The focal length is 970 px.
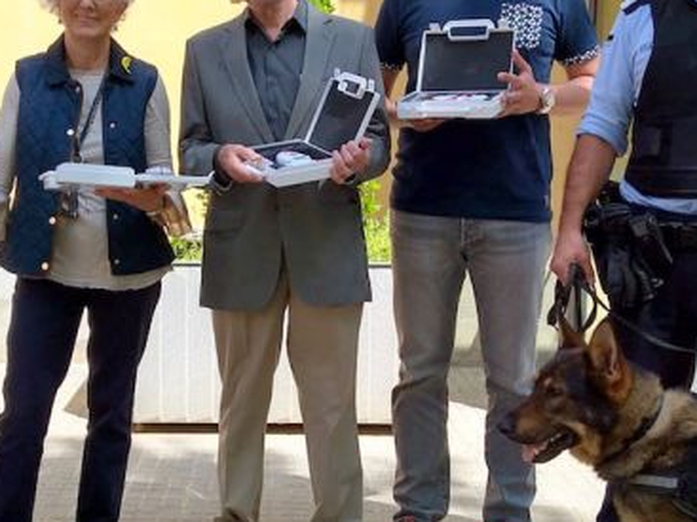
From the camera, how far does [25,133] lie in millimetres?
3344

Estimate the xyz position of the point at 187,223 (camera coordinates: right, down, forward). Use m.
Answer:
(-0.56, -0.13, 3.32)

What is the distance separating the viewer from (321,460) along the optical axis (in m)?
3.58

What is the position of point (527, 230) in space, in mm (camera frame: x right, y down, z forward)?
(648, -113, 3609)

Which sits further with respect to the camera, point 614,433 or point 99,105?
point 99,105

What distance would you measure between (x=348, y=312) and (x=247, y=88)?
872 millimetres

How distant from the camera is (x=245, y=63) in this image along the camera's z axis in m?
3.38

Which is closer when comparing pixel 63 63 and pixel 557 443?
pixel 557 443

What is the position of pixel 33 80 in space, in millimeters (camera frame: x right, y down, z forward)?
(-1123, -642, 3367)

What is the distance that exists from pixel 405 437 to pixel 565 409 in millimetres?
1054

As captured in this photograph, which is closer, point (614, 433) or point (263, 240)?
point (614, 433)

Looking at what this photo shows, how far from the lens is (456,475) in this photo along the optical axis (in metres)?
5.04

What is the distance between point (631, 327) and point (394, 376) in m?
2.39

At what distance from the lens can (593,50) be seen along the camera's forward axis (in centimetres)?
370

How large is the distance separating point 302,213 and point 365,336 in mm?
2094

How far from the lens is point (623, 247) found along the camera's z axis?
3143mm

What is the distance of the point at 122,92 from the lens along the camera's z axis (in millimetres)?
3412

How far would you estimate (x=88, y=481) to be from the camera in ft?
11.9

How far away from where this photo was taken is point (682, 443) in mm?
2792

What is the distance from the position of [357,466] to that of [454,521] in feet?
3.15

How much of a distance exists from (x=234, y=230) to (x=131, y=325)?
53cm
